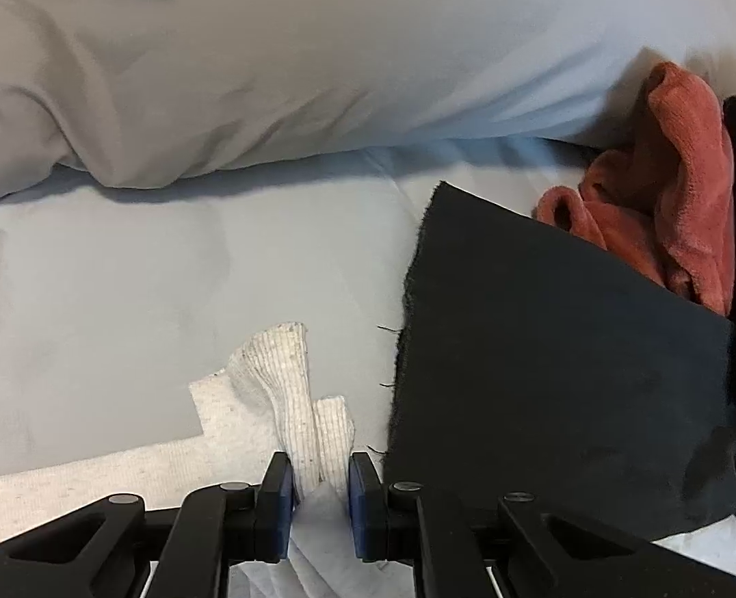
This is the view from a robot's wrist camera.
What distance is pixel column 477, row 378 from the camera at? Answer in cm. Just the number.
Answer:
28.9
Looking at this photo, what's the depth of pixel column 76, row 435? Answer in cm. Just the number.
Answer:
21.3
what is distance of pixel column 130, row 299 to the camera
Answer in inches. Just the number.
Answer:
10.1
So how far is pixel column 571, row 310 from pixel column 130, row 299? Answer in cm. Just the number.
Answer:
27.0
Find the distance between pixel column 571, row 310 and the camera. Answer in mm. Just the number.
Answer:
318
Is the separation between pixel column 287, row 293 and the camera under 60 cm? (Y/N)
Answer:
Y
